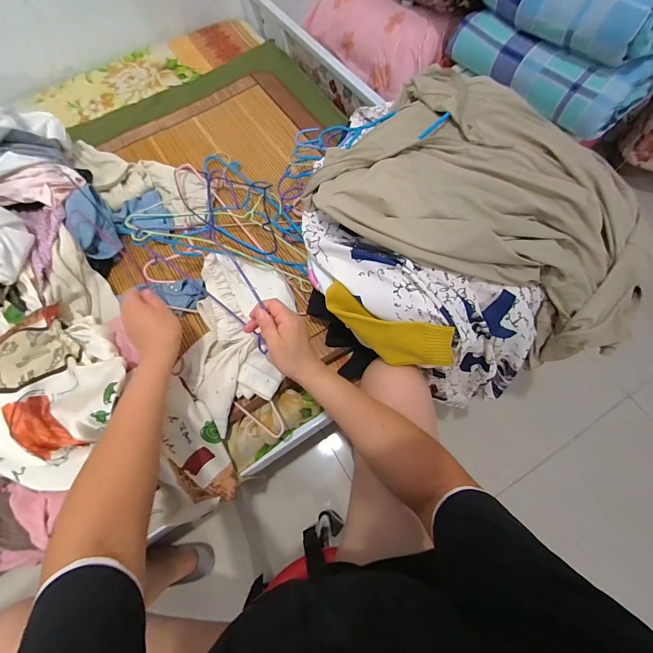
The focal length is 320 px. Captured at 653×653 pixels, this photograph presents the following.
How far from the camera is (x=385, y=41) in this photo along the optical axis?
39.46 inches

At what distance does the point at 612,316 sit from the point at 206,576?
1034mm

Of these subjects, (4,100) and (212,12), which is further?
(212,12)

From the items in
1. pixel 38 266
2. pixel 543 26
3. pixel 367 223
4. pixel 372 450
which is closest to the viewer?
pixel 372 450

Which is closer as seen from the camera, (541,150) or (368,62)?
(541,150)

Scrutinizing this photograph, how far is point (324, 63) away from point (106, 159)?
0.62 m

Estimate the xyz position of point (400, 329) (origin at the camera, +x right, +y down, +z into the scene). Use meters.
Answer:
(0.104, 0.004, 0.456)

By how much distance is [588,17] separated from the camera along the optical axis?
26.52 inches

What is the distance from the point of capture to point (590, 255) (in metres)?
0.44

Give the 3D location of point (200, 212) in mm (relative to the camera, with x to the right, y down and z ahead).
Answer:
(-277, -251, 712)

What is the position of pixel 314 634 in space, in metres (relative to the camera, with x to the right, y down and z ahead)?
(-0.011, 0.265, 0.279)

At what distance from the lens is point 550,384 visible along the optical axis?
1.29 meters

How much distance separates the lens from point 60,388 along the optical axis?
0.49 metres

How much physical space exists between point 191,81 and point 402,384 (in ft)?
3.44

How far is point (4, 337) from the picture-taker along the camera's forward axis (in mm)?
504

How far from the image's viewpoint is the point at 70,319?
0.57m

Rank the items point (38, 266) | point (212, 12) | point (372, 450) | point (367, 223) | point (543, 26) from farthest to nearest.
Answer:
point (212, 12), point (543, 26), point (38, 266), point (367, 223), point (372, 450)

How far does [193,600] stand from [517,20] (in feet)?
5.35

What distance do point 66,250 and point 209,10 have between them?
97.3 centimetres

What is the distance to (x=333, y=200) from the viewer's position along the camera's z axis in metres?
0.47

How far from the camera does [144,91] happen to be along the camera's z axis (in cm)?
94.3

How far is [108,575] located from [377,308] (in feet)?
1.32
